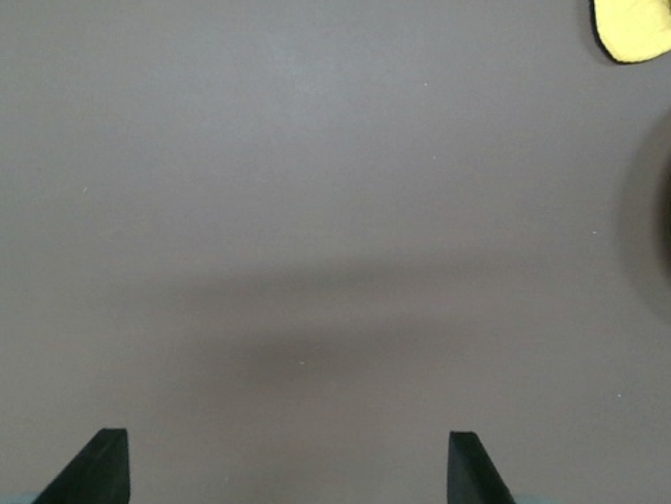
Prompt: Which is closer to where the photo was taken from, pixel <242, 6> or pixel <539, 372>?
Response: Pixel <242, 6>

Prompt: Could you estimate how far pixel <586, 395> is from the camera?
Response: 24.4 inches

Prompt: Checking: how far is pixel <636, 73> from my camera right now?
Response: 21.9 inches

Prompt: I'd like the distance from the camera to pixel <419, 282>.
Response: 23.1 inches

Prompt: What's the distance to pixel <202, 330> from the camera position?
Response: 23.1 inches

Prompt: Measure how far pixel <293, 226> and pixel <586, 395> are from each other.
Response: 15.1 inches

